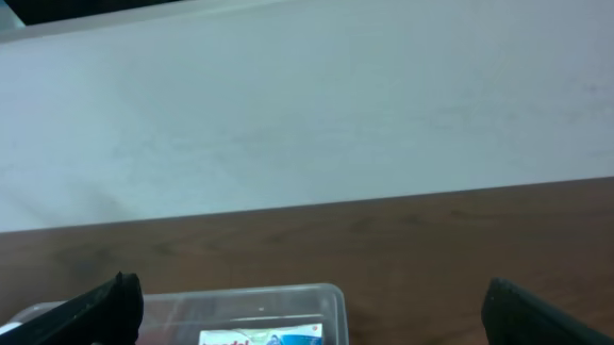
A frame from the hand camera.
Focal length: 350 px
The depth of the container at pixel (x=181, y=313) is 337 millimeters.
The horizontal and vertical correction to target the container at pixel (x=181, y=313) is 129 millimeters to the left and 191 millimeters down.
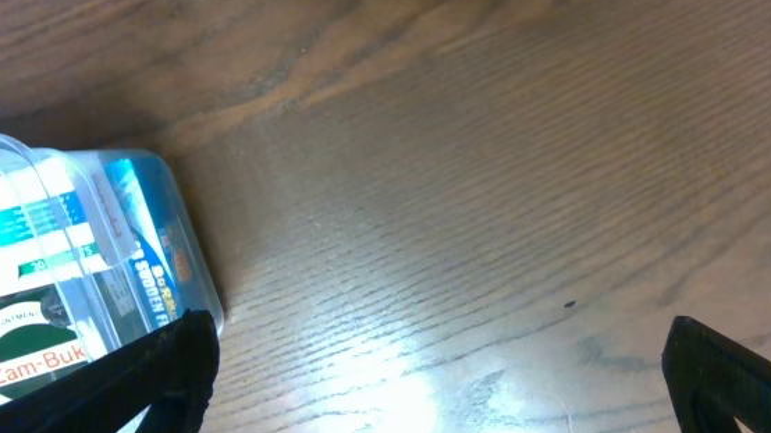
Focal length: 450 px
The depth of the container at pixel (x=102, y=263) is 194 millimeters.
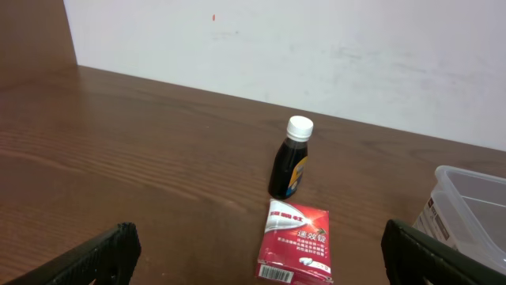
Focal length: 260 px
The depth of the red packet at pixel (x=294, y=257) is 238 millimeters.
